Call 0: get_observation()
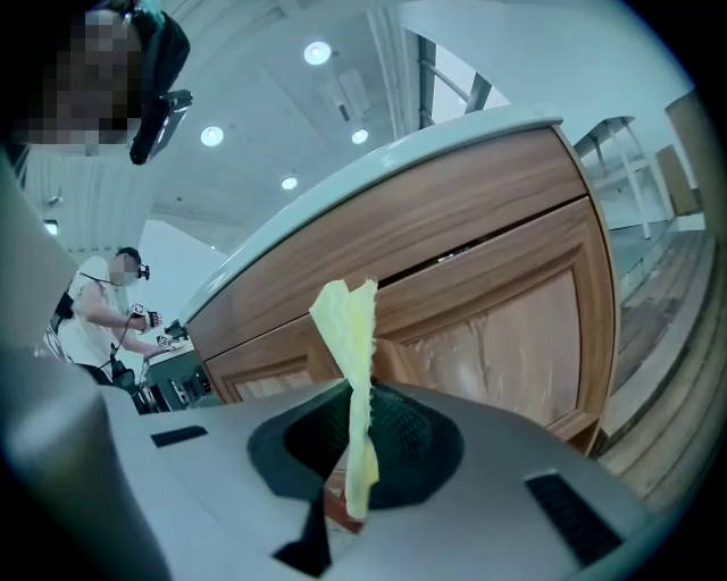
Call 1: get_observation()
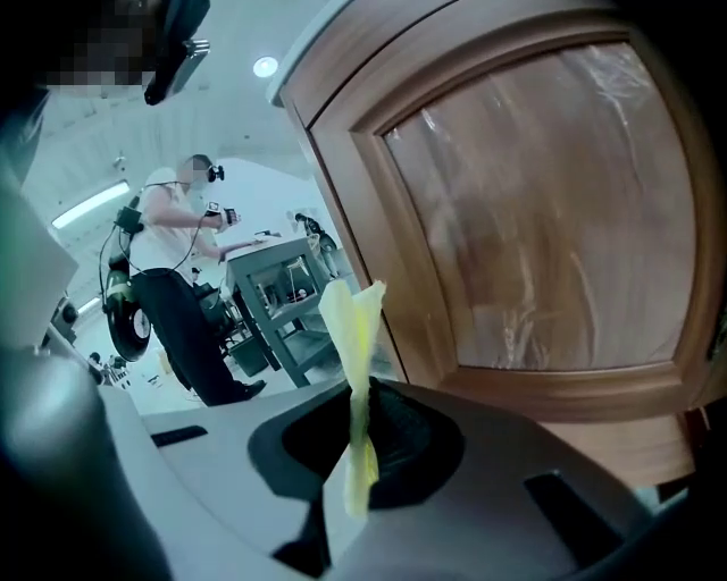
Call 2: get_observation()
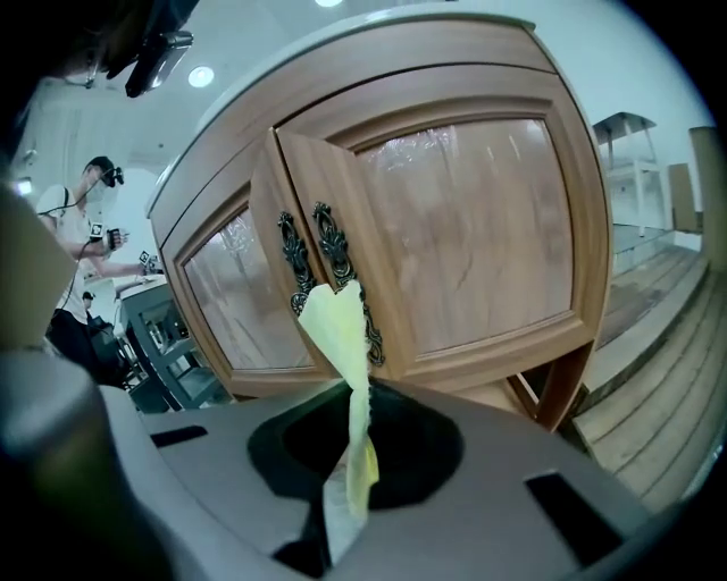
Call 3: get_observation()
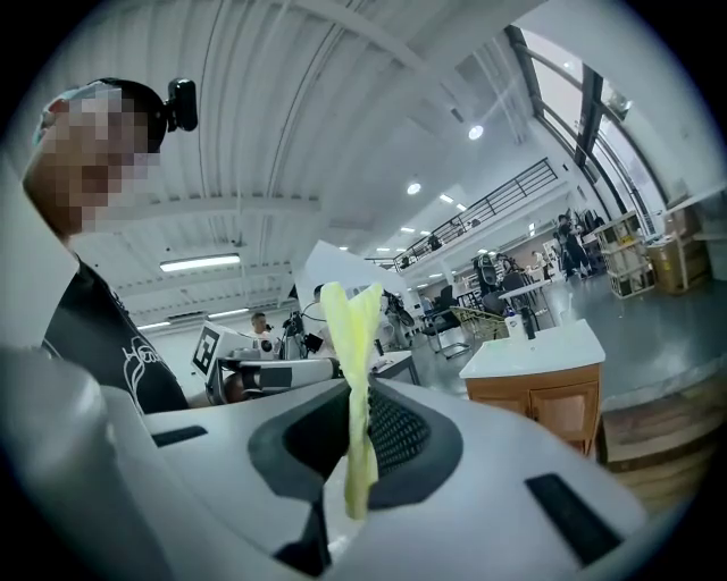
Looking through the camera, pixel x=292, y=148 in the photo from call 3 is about 53 inches away.
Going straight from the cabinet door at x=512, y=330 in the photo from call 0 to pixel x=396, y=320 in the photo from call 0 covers 4 inches.
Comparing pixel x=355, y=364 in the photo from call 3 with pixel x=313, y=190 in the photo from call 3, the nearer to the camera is pixel x=355, y=364 in the photo from call 3.
